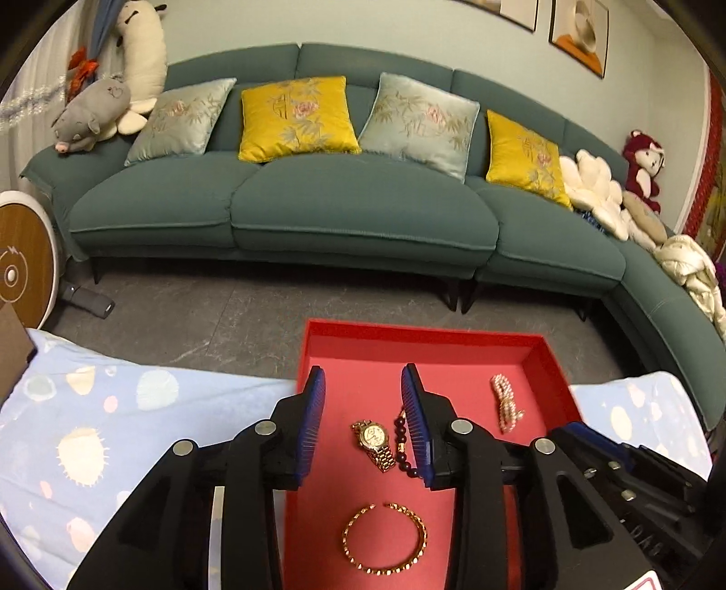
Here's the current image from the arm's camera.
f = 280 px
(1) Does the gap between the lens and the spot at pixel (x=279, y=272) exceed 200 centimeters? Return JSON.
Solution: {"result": false}
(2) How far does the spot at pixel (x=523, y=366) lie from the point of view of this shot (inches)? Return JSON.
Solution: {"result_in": 10.8}
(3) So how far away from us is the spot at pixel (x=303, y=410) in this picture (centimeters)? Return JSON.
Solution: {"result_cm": 8.7}
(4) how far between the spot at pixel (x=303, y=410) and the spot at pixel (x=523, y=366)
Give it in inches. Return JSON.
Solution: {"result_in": 10.8}
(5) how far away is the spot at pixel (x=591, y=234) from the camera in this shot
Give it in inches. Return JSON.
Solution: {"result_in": 30.2}
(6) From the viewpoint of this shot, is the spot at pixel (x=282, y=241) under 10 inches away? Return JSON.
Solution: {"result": false}
